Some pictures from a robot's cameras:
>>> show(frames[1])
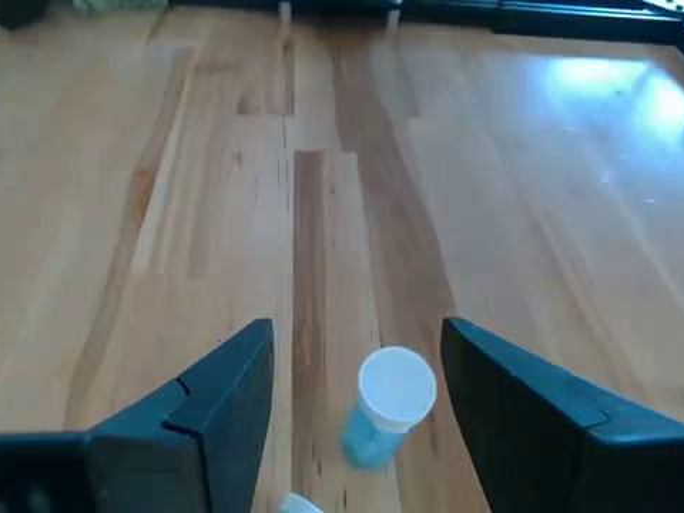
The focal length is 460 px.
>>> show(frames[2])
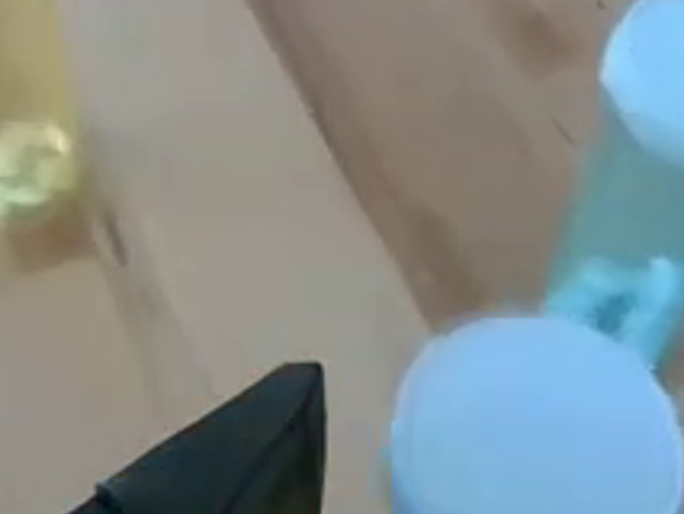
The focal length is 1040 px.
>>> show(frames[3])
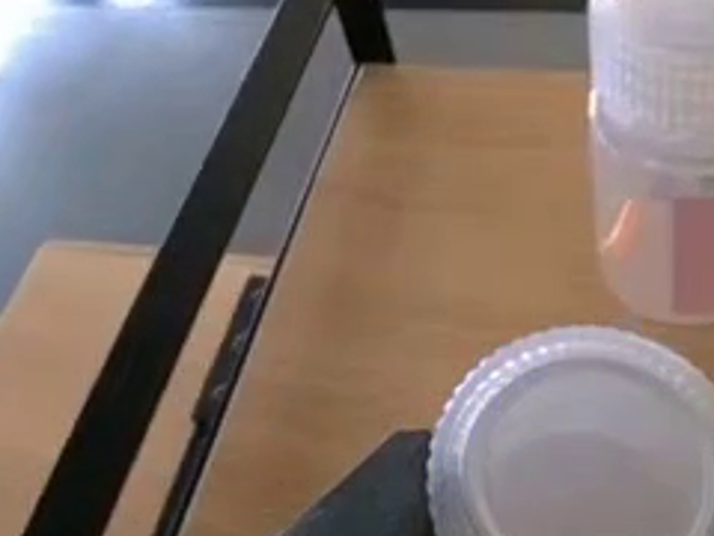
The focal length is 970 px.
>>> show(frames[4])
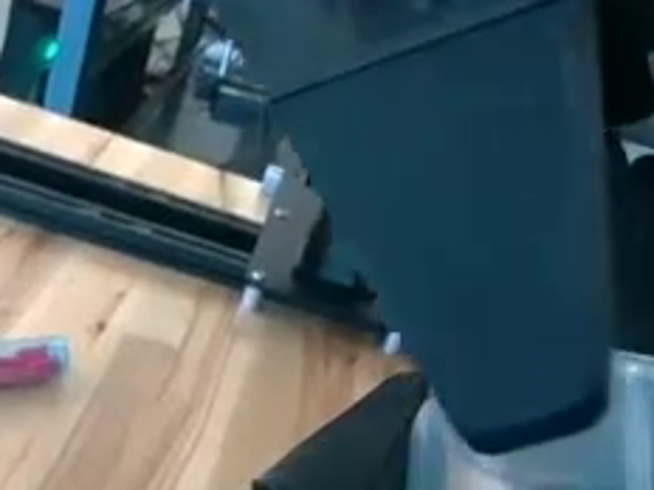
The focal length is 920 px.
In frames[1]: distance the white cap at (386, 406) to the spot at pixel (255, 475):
6.9 centimetres
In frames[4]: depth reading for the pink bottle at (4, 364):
52.2 centimetres
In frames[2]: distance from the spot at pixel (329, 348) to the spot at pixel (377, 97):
5.7 centimetres
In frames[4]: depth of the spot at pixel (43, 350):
53.6 centimetres
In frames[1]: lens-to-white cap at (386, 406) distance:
14.8 centimetres
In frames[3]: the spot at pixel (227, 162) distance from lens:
17.1 centimetres
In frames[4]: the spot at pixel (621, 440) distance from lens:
8.5 centimetres
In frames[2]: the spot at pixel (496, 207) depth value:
18.5 centimetres
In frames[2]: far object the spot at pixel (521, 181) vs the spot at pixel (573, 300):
the spot at pixel (521, 181)
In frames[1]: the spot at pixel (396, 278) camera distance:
25.9 centimetres
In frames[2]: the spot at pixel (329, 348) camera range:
16.7 centimetres
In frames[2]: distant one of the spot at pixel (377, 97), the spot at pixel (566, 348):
the spot at pixel (377, 97)
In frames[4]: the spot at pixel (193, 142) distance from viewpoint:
245.5 centimetres
